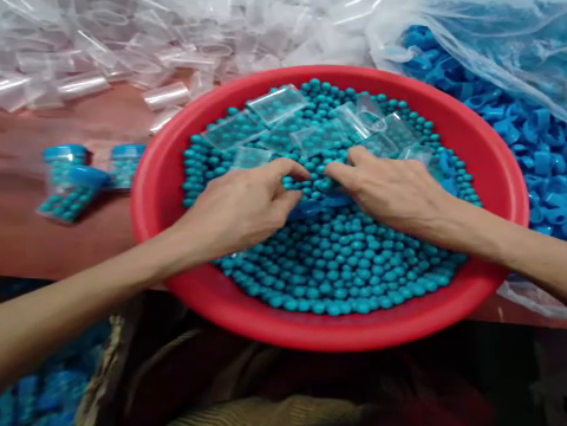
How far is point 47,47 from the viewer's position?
0.48m

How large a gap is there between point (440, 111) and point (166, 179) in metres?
0.28

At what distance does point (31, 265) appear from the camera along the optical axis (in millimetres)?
416

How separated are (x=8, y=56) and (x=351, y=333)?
0.54 meters

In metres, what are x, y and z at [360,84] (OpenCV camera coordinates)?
(0.080, -0.179, 0.362)

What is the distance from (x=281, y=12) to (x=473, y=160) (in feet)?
1.15

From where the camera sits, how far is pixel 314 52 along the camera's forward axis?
0.42 m

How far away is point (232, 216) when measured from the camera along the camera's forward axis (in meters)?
0.26

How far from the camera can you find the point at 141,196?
1.046 feet

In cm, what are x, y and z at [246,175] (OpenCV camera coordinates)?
(-2.5, -3.6, 27.2)

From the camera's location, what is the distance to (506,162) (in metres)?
0.32

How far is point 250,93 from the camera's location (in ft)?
1.17

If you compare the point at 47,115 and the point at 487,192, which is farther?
the point at 47,115

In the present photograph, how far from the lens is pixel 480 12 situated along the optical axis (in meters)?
0.29

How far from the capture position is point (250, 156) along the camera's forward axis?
374mm

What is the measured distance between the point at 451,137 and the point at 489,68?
127mm

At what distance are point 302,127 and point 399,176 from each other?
0.458 feet

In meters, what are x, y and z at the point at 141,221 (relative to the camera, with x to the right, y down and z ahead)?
(-0.103, 0.004, 0.312)

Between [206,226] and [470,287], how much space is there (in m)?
0.20
